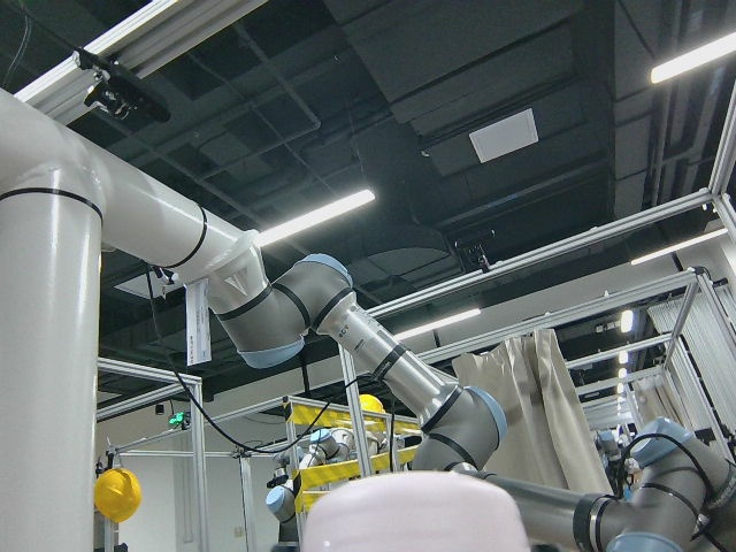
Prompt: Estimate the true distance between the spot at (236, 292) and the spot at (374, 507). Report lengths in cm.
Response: I get 80 centimetres.

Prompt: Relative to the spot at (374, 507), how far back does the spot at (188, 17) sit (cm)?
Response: 48 centimetres more distance.

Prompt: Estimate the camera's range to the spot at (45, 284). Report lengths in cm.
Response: 58 centimetres from the camera.

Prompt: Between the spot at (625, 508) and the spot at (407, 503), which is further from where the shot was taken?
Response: I think the spot at (625, 508).

